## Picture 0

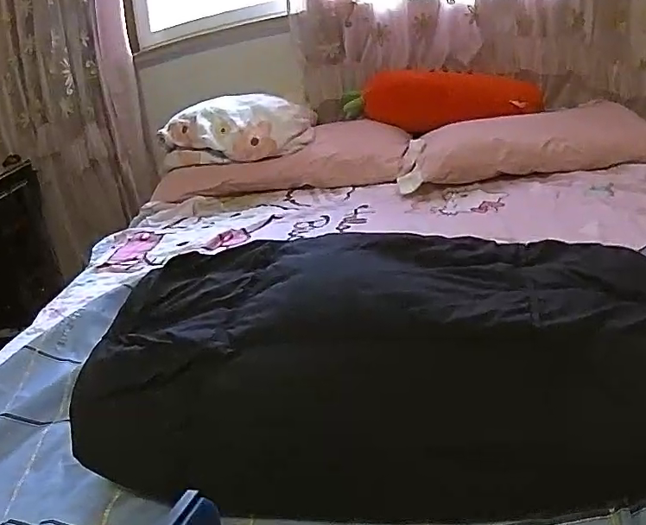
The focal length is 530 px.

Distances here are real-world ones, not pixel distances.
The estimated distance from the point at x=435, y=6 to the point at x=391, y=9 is 0.123 metres.
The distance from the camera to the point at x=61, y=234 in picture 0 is 1.816 metres.
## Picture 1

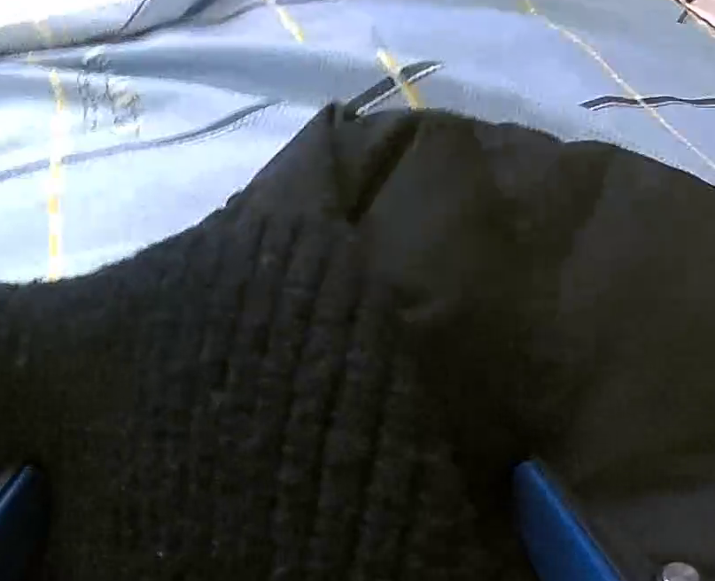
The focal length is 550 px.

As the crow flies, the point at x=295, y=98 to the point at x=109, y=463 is 0.173 metres.
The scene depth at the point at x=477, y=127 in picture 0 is 1.181 metres.
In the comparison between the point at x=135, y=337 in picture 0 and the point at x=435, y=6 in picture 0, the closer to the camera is the point at x=135, y=337 in picture 0.
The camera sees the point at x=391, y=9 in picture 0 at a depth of 1.387 metres.
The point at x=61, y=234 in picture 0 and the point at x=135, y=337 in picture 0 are 1.549 metres apart.
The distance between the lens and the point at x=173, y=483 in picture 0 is 0.433 metres.
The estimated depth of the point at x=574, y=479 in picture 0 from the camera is 0.338 metres.
